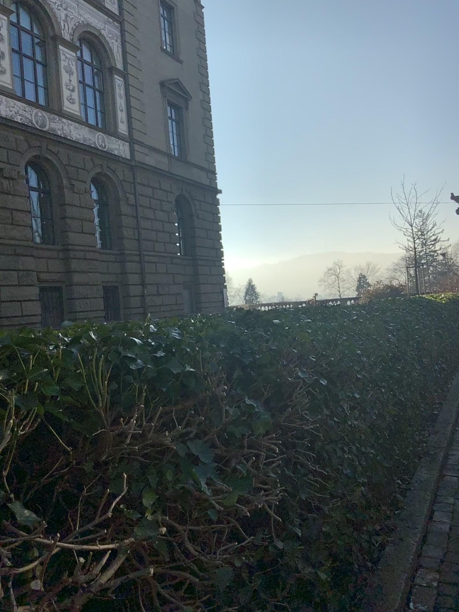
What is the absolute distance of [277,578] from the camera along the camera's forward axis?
1.68 meters

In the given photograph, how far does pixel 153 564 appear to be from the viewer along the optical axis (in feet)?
3.91

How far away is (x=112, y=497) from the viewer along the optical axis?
1234 mm

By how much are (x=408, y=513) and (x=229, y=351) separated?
222cm

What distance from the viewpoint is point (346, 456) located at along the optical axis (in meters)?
2.62

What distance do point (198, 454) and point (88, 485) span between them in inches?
14.7

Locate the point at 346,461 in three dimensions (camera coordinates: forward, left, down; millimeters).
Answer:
(2627, -610, 836)

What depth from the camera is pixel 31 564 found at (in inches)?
32.8

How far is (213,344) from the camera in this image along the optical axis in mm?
1717

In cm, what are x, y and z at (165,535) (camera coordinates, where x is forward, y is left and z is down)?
(137, 17, 63)

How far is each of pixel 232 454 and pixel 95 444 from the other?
53 centimetres

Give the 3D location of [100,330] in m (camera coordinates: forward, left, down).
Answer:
(1.26, 0.32, 0.08)

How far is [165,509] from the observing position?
1.39 m

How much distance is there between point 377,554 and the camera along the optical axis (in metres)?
2.78

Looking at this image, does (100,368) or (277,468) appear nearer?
(100,368)

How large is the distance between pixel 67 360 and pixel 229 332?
837mm

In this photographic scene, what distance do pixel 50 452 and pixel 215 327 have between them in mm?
780

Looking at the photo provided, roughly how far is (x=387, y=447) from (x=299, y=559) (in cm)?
237

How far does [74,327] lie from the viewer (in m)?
1.24
